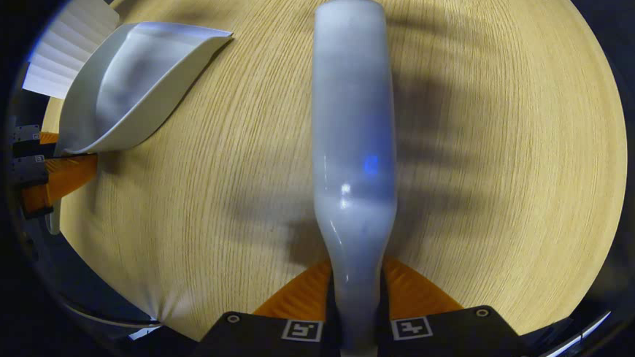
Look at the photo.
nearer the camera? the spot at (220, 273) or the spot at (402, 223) The spot at (402, 223).
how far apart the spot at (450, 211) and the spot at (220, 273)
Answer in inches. ~7.7 in.
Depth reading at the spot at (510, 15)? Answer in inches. ~4.6 in.
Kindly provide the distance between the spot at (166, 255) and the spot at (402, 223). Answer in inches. ~8.8 in.
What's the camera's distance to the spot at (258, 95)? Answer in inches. ~6.5 in.
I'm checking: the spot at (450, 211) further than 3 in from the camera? Yes.
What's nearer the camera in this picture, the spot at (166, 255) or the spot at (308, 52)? The spot at (308, 52).
